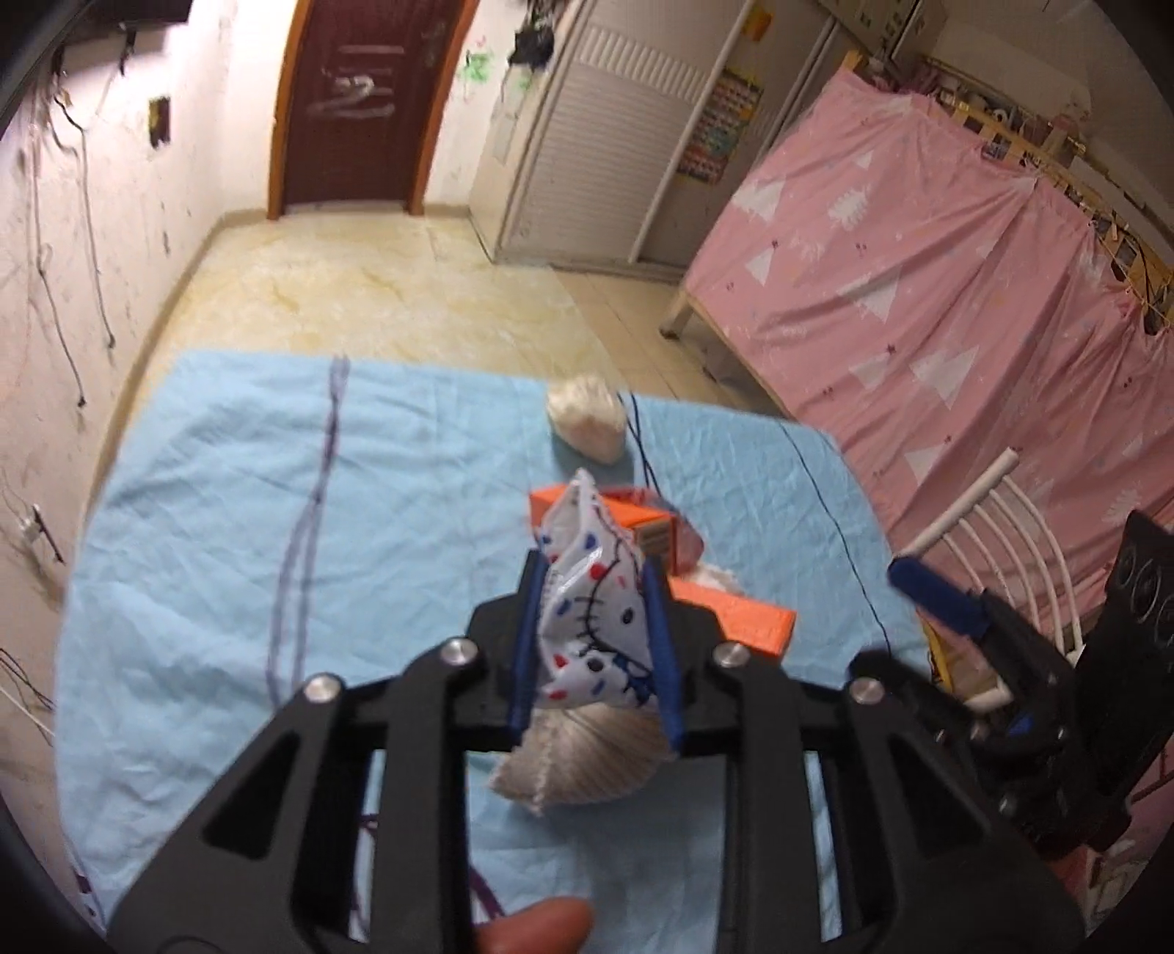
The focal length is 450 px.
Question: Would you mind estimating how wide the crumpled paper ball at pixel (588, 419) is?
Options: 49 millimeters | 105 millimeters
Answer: 49 millimeters

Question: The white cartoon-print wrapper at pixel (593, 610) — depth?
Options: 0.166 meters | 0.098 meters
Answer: 0.098 meters

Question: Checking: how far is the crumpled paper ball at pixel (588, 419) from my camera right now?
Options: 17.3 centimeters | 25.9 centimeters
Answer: 25.9 centimeters

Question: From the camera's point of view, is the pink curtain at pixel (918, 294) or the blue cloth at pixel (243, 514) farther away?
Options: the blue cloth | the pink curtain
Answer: the pink curtain

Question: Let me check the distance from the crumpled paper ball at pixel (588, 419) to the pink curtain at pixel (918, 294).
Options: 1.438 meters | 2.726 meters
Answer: 1.438 meters

